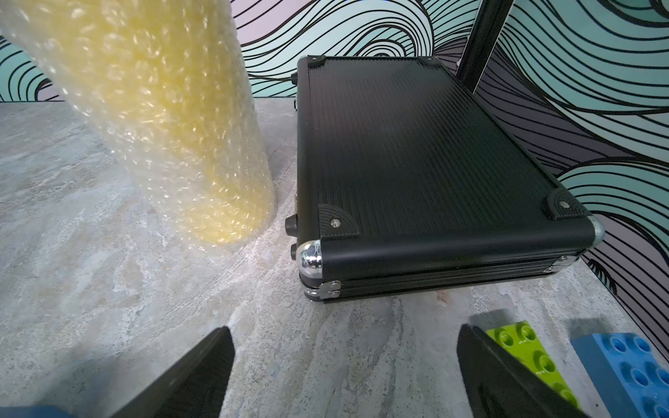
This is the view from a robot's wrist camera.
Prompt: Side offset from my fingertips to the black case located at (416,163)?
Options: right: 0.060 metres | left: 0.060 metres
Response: right: 0.060 metres

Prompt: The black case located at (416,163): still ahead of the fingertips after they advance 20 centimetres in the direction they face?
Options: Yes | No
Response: No

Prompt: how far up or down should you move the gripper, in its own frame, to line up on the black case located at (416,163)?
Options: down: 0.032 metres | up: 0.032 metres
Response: up: 0.032 metres

